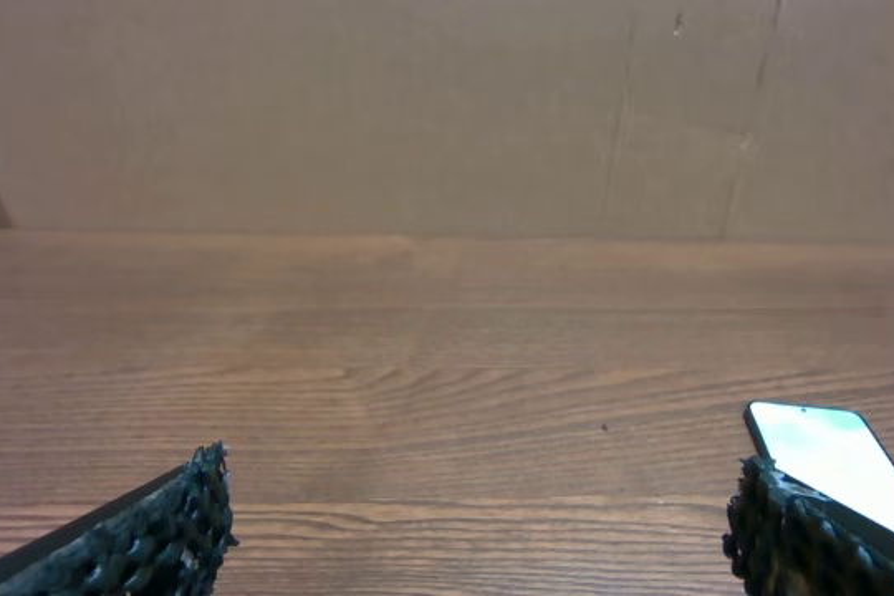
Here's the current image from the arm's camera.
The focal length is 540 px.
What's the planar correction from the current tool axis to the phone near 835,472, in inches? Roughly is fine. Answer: right by 8; down by 6
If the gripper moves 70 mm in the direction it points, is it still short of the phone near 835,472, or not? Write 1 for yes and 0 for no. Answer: 1
